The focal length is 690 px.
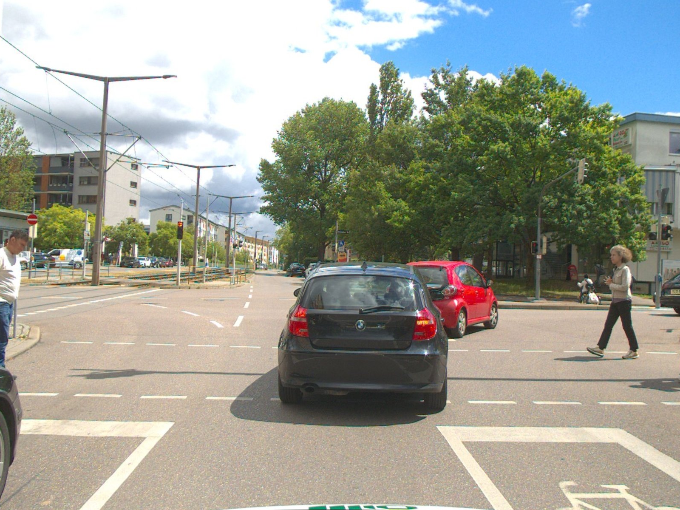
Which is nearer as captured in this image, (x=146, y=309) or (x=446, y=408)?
(x=446, y=408)

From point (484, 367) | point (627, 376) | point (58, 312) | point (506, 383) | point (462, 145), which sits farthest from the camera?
point (462, 145)

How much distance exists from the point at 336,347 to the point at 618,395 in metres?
3.56

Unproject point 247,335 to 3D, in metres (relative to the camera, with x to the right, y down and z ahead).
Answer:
(-1.75, 1.45, 12.96)

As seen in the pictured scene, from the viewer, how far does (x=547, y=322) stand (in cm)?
1698

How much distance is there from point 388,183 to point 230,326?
117ft

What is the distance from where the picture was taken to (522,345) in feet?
39.9

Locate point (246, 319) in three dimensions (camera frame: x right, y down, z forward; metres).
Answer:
(-2.23, 1.48, 16.36)

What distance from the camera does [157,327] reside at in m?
13.8

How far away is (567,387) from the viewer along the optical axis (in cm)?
819

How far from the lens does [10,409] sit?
4.10 meters

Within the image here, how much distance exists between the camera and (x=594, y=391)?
316 inches

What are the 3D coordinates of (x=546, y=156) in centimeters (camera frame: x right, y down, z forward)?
(1107, -505, 3706)

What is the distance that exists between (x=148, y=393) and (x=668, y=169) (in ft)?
136

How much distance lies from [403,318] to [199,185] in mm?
58211

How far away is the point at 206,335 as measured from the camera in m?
12.7

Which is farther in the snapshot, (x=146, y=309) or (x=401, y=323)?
(x=146, y=309)

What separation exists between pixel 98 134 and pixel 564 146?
2488 cm

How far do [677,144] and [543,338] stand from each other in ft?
121

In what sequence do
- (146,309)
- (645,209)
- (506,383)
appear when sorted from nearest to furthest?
(506,383)
(146,309)
(645,209)

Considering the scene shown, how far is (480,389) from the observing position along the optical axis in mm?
8000

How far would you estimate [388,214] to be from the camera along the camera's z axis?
46.4 meters

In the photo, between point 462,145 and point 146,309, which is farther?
point 462,145
